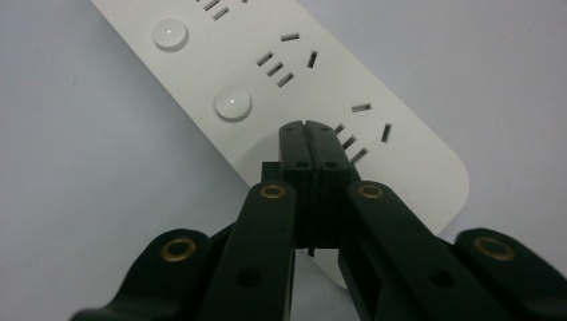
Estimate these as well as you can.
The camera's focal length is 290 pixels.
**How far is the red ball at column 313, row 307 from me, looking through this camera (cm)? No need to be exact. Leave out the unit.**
No red ball in this image.

**I'd like to know the distance between the spot at pixel column 433, row 135 and the strip at column 301, row 74. [cm] No need to be exact. Leave out the unit.**
6

**Tell me how far into the scene the spot at pixel column 292, row 189 sits, measured from the camera. [cm] No need to be exact. Leave out the unit.**
7

